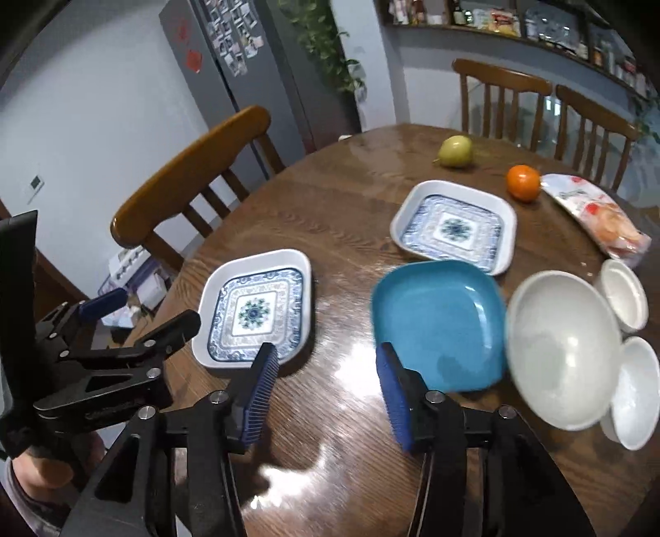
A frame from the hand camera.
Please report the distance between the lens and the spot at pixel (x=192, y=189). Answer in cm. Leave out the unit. 45.0
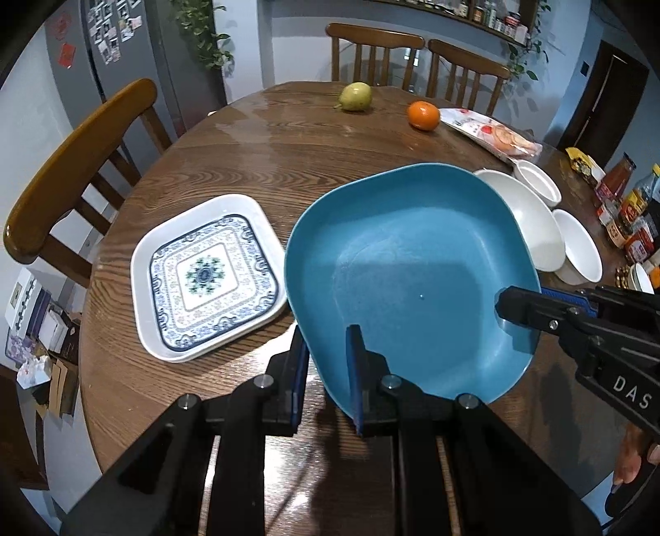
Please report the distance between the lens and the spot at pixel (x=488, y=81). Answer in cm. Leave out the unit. 88.3
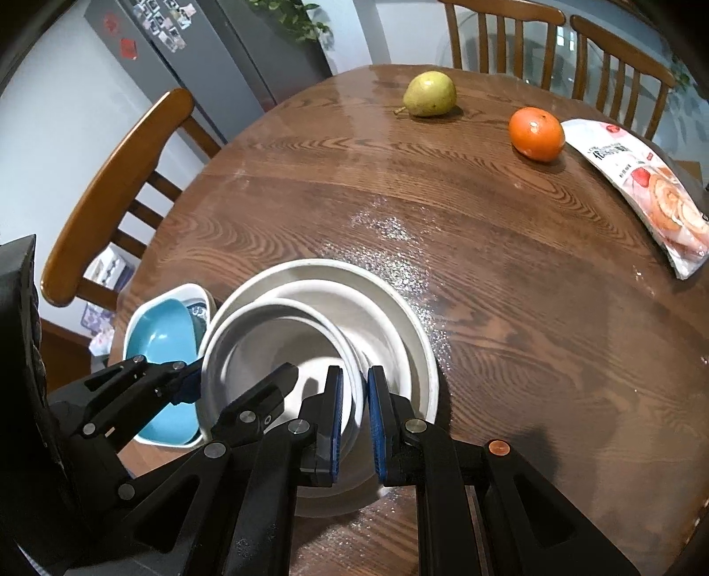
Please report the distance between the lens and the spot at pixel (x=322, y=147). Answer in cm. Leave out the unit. 28.4
